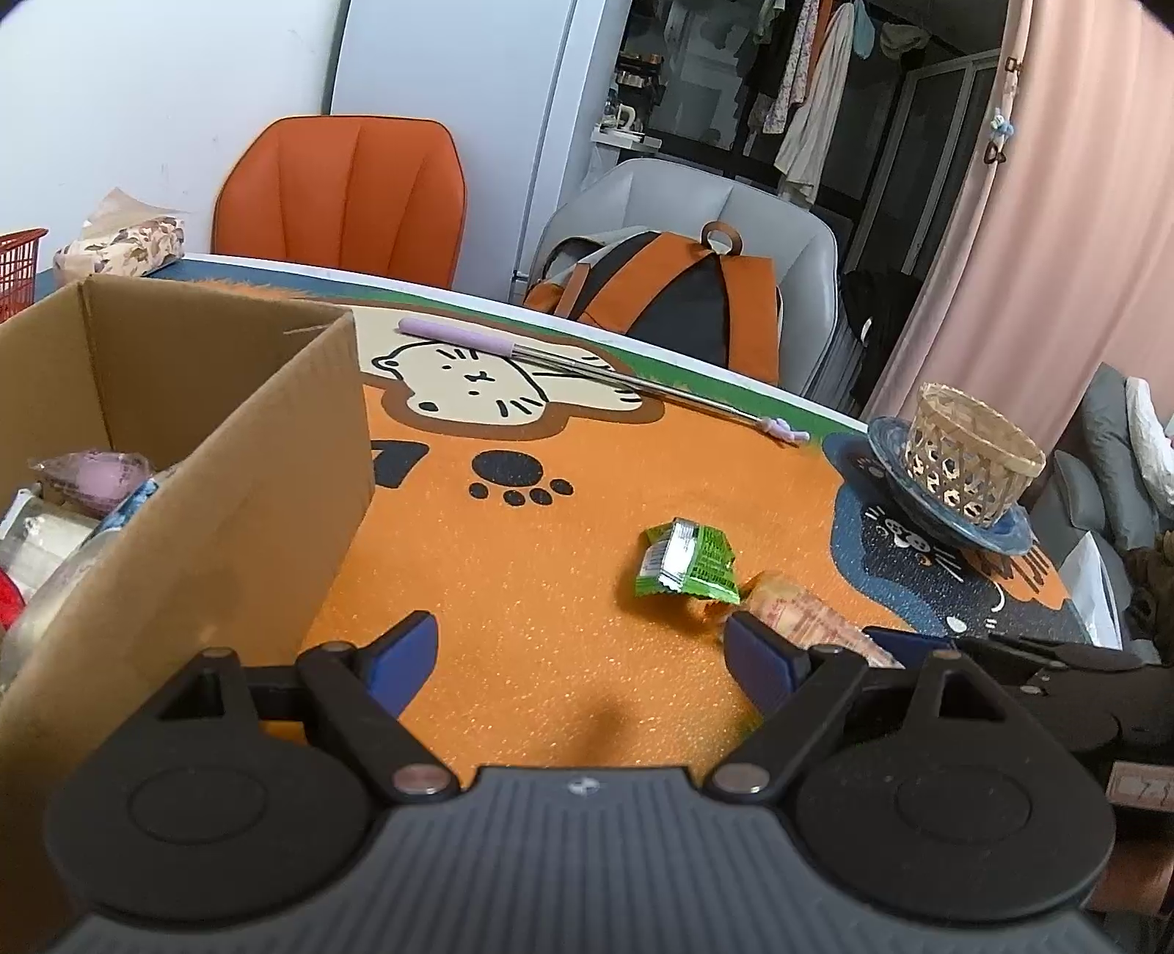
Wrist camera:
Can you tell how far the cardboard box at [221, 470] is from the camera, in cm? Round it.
Looks like 10 centimetres.
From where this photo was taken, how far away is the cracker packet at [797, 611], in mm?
The cracker packet at [797, 611] sits about 210 millimetres away.
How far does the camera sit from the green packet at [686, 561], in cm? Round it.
22 centimetres, roughly.
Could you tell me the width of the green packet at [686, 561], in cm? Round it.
Around 4 centimetres across.
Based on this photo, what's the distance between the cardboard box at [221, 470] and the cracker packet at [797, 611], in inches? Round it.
Estimated: 8 inches.
